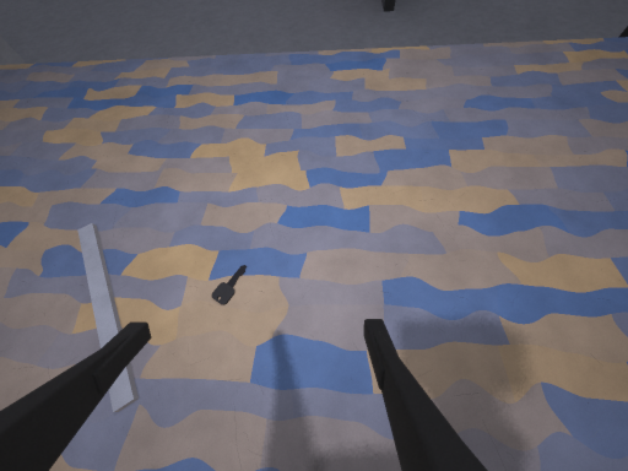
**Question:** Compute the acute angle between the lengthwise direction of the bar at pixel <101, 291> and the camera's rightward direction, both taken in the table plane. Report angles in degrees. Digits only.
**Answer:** 56

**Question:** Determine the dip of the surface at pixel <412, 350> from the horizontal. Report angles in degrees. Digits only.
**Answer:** 0

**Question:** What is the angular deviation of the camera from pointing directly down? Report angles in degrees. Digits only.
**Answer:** 31

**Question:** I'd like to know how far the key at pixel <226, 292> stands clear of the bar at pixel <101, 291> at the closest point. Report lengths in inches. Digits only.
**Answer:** 3.4

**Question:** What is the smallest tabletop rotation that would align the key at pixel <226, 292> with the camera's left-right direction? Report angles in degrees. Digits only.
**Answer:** 58

